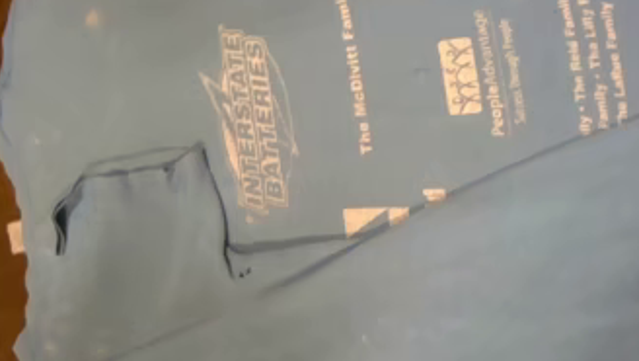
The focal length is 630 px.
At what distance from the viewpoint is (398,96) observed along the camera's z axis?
0.362 meters

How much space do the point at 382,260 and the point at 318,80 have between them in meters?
0.113

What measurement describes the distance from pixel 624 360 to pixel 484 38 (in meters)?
0.175

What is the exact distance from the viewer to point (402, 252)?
1.191 feet

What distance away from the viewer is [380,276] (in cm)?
36.9

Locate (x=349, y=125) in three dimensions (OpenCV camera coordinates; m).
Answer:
(0.017, -0.031, 0.377)

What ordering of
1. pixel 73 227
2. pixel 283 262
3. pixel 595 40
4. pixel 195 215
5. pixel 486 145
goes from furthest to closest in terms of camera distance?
pixel 73 227, pixel 195 215, pixel 283 262, pixel 486 145, pixel 595 40

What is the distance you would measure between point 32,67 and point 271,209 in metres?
0.252

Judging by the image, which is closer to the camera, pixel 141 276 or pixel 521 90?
pixel 521 90

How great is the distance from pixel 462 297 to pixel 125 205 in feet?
0.833

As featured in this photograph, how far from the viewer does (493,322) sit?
0.341m

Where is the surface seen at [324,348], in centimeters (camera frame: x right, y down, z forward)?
(0.3, 10.5, 39.1)

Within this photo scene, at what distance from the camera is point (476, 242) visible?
1.127 feet

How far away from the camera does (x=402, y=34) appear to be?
0.359m

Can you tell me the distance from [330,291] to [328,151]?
8.6cm

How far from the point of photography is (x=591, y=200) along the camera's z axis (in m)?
0.317

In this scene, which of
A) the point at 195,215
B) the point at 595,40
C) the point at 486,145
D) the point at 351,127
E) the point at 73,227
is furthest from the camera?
the point at 73,227

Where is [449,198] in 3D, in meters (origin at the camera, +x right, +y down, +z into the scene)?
(0.070, 0.010, 0.350)

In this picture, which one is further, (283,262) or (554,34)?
(283,262)

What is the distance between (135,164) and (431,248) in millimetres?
228

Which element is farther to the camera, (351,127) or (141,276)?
(141,276)

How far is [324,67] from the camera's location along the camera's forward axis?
382 millimetres

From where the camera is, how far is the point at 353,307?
379 mm
